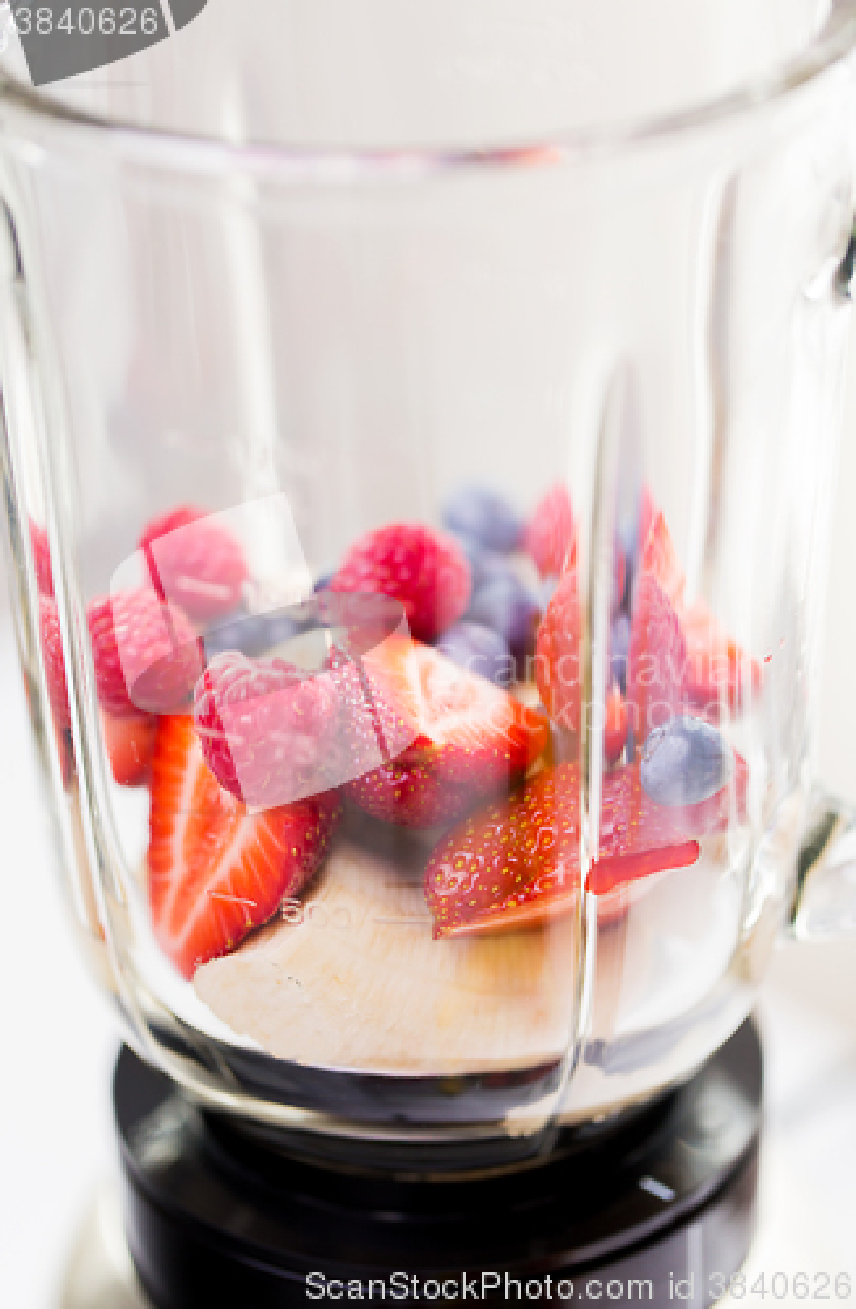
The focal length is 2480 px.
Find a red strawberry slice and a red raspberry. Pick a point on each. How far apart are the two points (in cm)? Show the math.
Red strawberry slice: at (545, 849), depth ≈ 31.5 cm
Red raspberry: at (265, 729), depth ≈ 31.3 cm
Offset across the image ≈ 3.9 cm
Depth offset = 31.5 − 31.3 = 0.2 cm
Total distance = √(offset across the image² + depth offset²) = √(3.9² + 0.2²) = 3.9 cm
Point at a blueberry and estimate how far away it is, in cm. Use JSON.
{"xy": [252, 634], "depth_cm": 32.9}
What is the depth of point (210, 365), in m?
0.310
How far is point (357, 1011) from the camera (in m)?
0.321
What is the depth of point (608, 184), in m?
0.282
